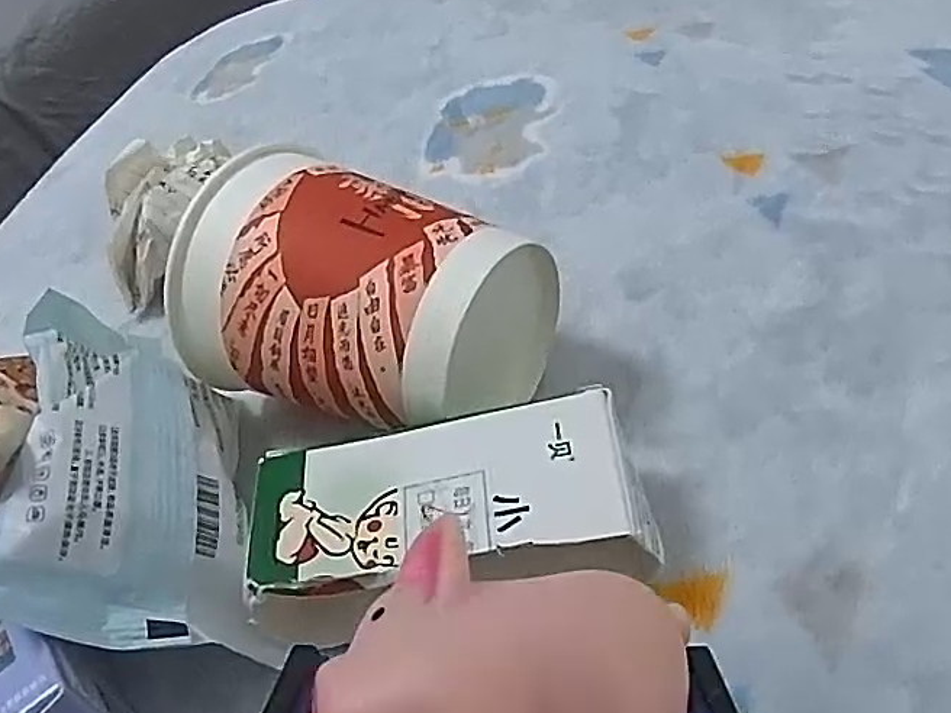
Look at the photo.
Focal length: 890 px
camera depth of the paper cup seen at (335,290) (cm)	20
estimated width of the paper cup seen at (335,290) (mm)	57
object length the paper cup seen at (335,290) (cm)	10
